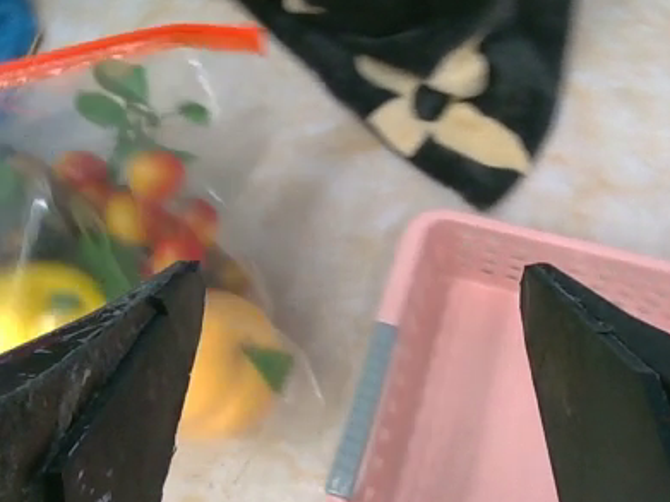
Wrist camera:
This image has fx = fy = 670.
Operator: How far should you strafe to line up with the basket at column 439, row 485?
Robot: right by 3.6 centimeters
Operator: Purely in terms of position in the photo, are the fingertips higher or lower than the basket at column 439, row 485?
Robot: higher
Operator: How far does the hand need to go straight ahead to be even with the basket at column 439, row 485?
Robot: 2.7 centimeters
